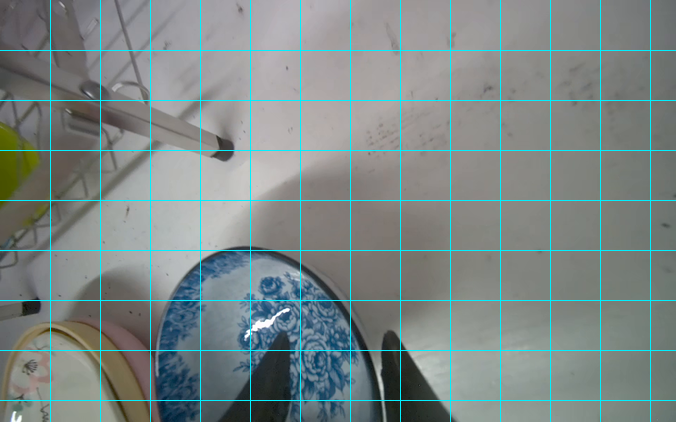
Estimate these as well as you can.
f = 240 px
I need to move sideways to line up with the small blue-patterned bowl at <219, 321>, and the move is 0.07 m left.
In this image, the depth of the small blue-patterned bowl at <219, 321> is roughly 0.14 m.
